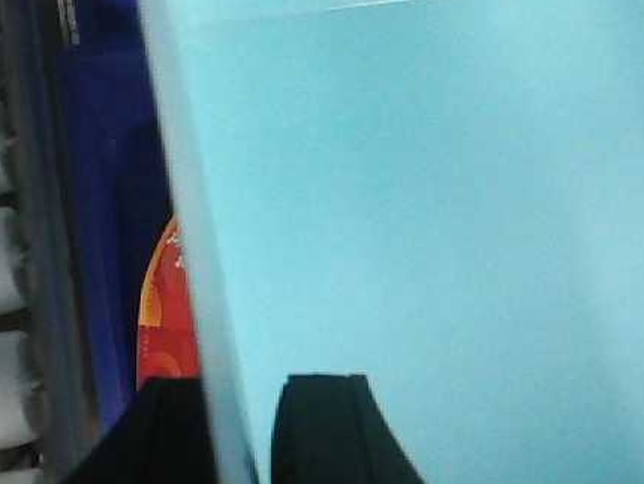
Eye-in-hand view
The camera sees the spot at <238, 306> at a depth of 213 millimetres.
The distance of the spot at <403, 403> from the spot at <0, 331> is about 134 millimetres.
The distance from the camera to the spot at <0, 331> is 241 millimetres.
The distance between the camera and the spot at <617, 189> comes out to 232 millimetres.
